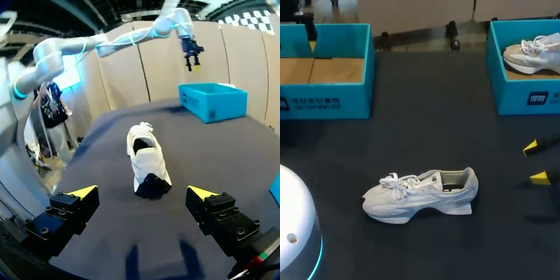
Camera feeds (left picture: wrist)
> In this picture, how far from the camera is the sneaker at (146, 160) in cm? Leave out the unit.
23.0
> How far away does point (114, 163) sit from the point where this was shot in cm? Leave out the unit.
41.1
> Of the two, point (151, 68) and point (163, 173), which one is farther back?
point (151, 68)
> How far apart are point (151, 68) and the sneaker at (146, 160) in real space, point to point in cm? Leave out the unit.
168.9
